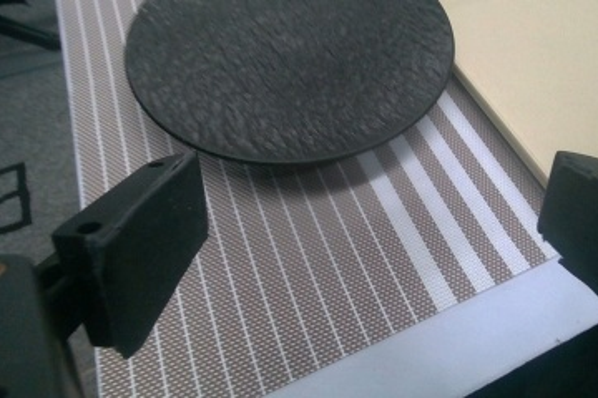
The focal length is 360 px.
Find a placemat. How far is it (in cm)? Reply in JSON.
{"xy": [356, 242], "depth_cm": 19.2}
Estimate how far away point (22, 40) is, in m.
1.046
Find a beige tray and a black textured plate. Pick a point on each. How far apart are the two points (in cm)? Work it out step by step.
Beige tray: at (582, 70), depth ≈ 25.6 cm
Black textured plate: at (281, 82), depth ≈ 22.9 cm
Offset across the image ≈ 21.0 cm
Depth offset = 25.6 - 22.9 = 2.7 cm
Distance = √(offset across the image² + depth offset²) = √(21.0² + 2.7²) = 21.2 cm
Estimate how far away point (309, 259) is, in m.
0.187
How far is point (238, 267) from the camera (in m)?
0.183
